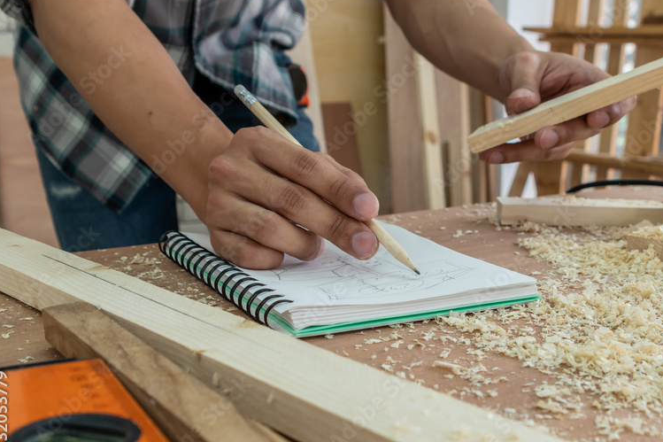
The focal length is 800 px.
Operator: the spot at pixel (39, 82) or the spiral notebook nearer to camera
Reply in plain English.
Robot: Weighing the spot at pixel (39, 82) against the spiral notebook for camera distance, the nearer is the spiral notebook.
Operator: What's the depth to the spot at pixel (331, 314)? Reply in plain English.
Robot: The spot at pixel (331, 314) is at a depth of 449 mm.
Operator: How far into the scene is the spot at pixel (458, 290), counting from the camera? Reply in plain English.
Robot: The depth of the spot at pixel (458, 290) is 478 mm.
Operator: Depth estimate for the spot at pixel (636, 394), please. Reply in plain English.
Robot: Seen from the camera, the spot at pixel (636, 394) lies at a depth of 387 mm.
